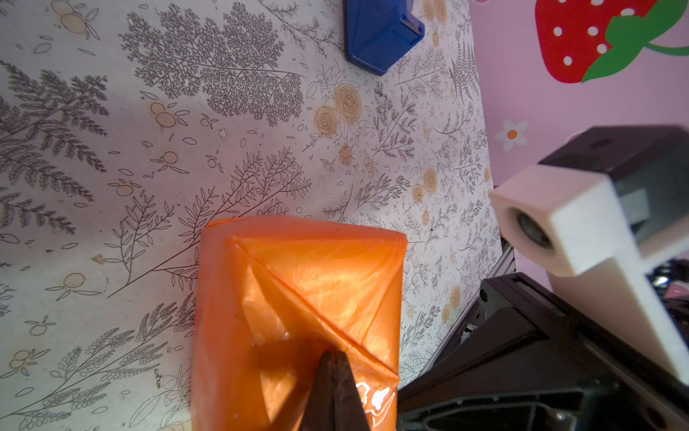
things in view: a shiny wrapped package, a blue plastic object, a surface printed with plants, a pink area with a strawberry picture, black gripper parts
I'd like the distance from the camera to pixel column 184, row 146.

17.6 cm

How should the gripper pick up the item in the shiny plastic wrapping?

Grip its sides gently, without tearing the wrapping.

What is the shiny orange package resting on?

The orange package is on a pale surface printed with leaves and flowers.

Is the camera closer to the point at pixel column 380, row 33 than to pixel column 208, row 142? True or false?

False

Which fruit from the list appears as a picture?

Strawberry

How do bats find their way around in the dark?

Many bats make high-pitched sounds and listen for the echoes.

